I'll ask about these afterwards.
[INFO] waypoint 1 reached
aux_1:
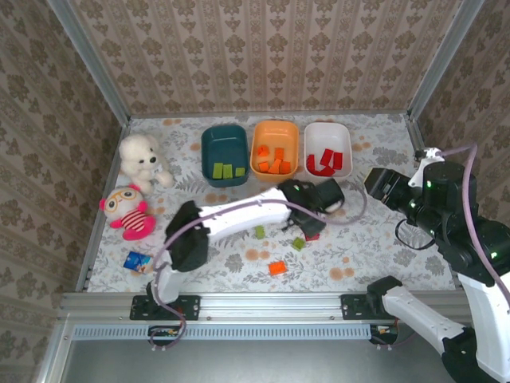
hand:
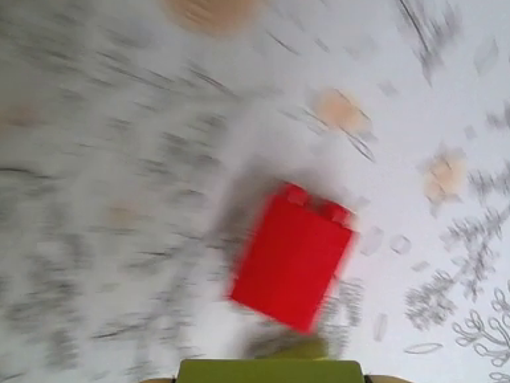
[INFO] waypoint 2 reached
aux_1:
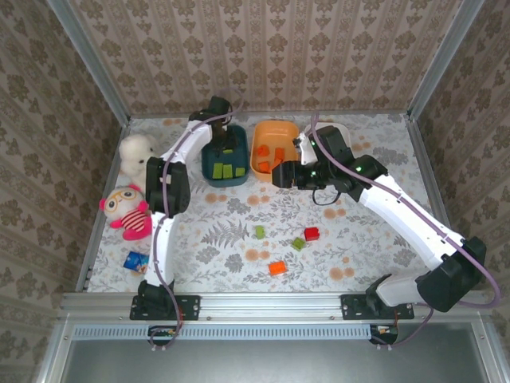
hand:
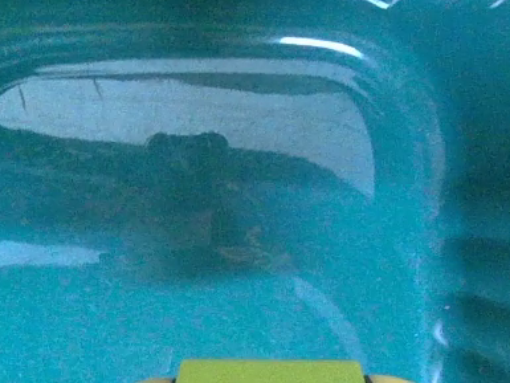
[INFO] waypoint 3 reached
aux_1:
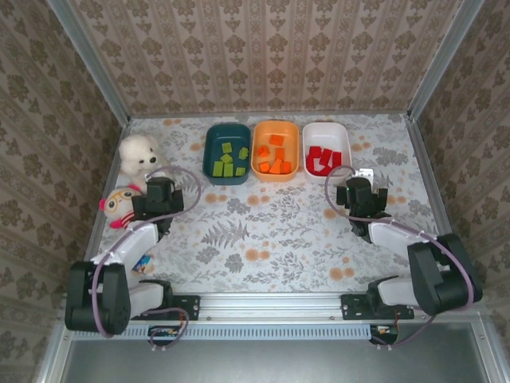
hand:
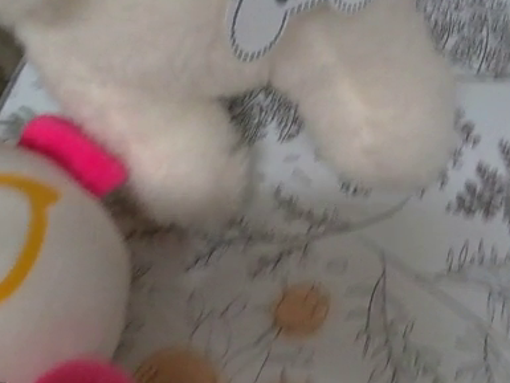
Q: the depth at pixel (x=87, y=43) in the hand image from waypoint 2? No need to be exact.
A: Approximately 12cm.
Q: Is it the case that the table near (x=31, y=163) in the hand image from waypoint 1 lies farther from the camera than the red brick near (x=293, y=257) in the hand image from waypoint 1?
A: yes
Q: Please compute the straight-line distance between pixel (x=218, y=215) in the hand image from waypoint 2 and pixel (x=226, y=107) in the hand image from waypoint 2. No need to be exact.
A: Looks like 3cm.
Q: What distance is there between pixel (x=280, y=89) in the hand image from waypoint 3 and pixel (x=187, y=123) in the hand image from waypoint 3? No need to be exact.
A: Just about 3cm.
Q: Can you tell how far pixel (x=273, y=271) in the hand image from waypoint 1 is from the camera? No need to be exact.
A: The camera is 17cm from pixel (x=273, y=271) in the hand image from waypoint 1.
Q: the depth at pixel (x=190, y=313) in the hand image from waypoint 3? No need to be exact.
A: The camera is 19cm from pixel (x=190, y=313) in the hand image from waypoint 3.
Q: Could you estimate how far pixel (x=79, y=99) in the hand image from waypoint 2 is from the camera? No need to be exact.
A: It's about 13cm away.
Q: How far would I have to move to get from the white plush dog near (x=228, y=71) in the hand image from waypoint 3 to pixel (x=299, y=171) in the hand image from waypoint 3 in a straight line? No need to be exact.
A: roughly 6cm
